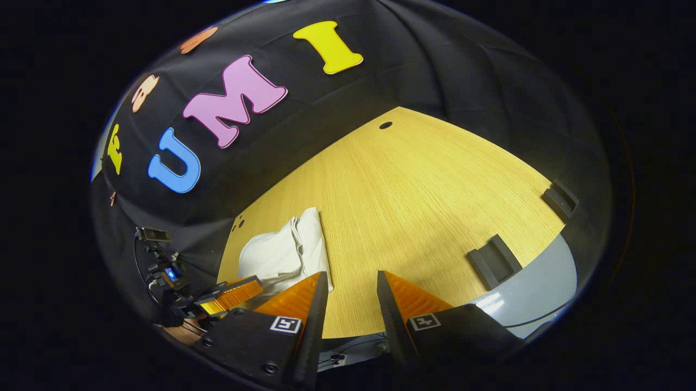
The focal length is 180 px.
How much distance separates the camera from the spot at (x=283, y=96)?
0.561 m
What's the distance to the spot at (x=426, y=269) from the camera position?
0.234 m
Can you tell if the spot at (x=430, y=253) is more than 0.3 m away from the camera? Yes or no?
no
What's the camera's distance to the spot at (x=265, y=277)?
0.325 m
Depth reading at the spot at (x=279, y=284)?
0.332 m
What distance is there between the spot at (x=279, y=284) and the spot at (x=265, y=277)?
0.036 m
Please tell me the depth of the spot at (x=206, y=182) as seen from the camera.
0.615 m
